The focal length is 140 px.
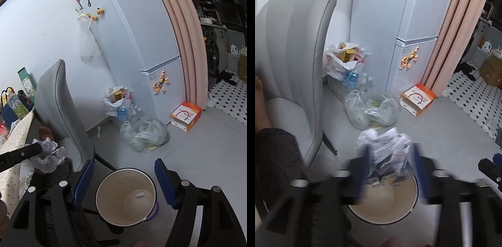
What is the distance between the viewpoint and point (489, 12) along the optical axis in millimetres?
1219

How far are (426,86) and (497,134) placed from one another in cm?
100.2

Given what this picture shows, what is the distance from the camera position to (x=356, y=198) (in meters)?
0.066

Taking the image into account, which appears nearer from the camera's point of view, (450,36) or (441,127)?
(450,36)

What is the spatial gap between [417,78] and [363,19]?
2.241 ft

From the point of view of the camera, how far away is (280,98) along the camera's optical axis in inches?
20.68

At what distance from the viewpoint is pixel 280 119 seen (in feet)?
1.525

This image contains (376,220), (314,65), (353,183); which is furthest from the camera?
(376,220)

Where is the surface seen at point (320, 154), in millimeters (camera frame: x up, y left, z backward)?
(-207, 385, -855)

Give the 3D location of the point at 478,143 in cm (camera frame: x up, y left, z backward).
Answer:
(-20.6, -91.1, -105.7)

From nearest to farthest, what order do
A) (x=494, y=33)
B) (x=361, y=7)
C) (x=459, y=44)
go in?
1. (x=361, y=7)
2. (x=459, y=44)
3. (x=494, y=33)

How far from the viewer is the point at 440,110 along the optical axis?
122.4 cm

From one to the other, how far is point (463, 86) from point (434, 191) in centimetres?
189.3

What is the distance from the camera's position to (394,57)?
0.788 meters

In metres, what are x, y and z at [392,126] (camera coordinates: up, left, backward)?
(-0.022, -0.103, -1.055)

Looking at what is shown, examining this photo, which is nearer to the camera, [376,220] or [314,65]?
[314,65]

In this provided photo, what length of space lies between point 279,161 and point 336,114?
2.491 feet

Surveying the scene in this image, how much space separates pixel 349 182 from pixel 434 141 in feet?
3.462

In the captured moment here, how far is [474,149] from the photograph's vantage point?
101.4cm

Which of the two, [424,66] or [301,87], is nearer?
[301,87]

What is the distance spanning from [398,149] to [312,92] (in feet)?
0.994

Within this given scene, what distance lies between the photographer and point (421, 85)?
1231 millimetres

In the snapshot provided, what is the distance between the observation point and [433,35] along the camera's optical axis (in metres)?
0.825
